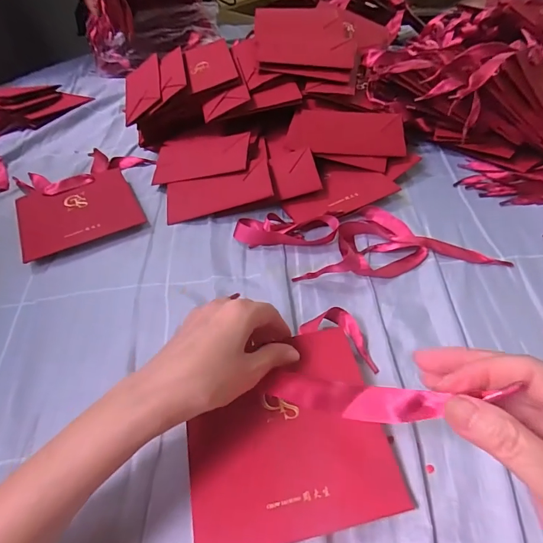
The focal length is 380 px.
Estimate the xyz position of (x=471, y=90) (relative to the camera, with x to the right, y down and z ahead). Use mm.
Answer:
(261, -237, 495)

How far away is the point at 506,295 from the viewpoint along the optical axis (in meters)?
0.374

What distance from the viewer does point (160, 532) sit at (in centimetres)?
25.1

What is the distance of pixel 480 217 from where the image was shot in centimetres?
45.6

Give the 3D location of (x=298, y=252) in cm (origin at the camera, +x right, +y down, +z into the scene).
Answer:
(3.1, -2.1, 43.2)

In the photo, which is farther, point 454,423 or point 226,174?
point 226,174

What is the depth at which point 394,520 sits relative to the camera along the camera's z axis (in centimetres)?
24.9

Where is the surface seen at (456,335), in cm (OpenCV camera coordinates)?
(16.7, 5.7, 34.1)

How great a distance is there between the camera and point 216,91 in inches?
21.56

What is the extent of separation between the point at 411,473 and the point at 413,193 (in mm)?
349

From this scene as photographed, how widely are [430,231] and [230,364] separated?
1.027ft

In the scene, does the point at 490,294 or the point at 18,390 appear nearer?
the point at 18,390

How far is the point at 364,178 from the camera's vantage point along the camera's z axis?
497 mm

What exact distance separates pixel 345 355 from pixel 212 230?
0.771ft

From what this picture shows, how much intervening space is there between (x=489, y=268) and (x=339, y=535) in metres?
0.297

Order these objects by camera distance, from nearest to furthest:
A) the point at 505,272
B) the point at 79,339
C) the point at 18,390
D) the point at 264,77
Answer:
the point at 18,390, the point at 79,339, the point at 505,272, the point at 264,77

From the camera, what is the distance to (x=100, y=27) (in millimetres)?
753

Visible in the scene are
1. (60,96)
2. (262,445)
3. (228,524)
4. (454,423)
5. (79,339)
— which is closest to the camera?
(454,423)

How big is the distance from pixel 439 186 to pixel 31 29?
1.059 meters

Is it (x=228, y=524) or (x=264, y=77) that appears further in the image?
(x=264, y=77)

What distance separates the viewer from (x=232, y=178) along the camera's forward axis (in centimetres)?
48.6

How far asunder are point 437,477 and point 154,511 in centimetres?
19.8

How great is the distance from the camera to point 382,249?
0.425m
